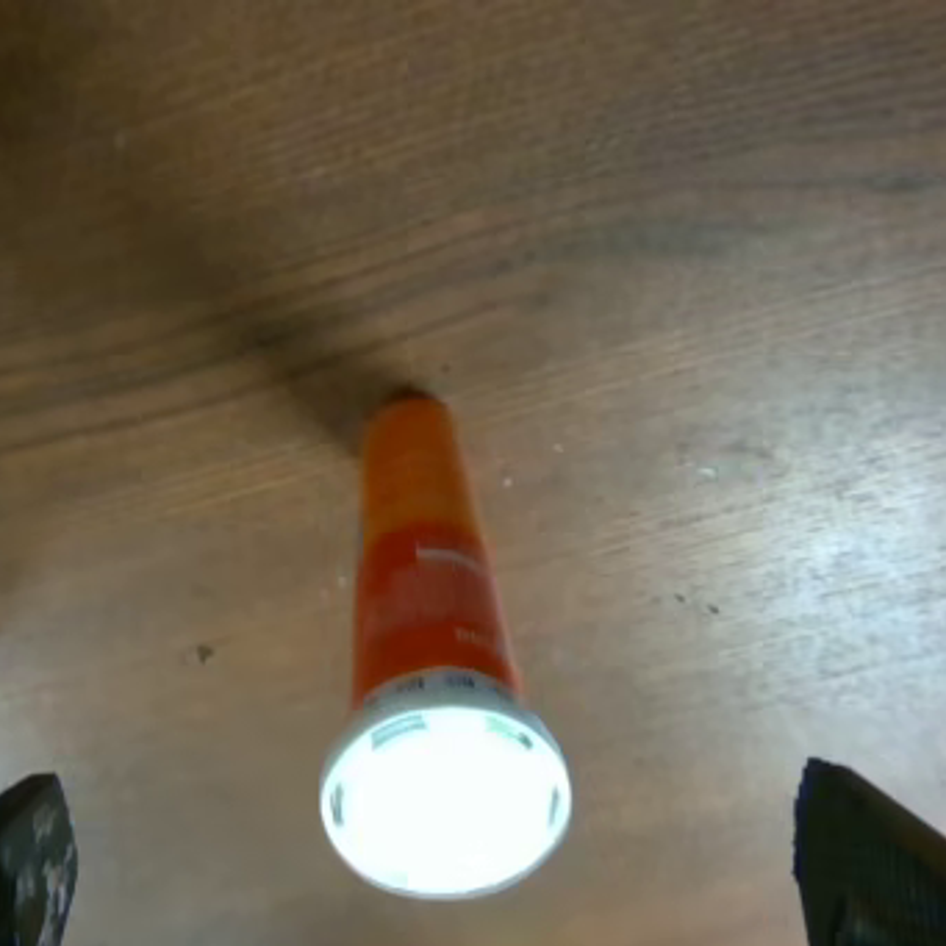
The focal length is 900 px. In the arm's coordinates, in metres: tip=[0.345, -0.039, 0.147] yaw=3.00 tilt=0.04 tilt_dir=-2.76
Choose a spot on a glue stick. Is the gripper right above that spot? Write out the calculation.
Glue stick: at (448, 772)
Where the gripper would land: (394, 696)
Offset right in the image ≈ 0.007 m
Offset up in the image ≈ -0.010 m
Image right, in the arm's axes = (cos(yaw), sin(yaw)) = (cos(3.00), sin(3.00)) = (-0.990, 0.141)
Image up, in the arm's axes = (-sin(yaw), cos(yaw)) = (-0.141, -0.990)
Move = offset right · image right + offset up · image up = 0.007 · (-0.990, 0.141) + (-0.010) · (-0.141, -0.990) = (-0.006, 0.011) m
Goal = tip + move = (0.345, -0.039) + (-0.006, 0.011) = (0.339, -0.028) m
Length of the move = √((-0.006)² + 0.011²) = 0.013 m
Lined up (within 0.02 m)? 0.013 < 0.02, so yes
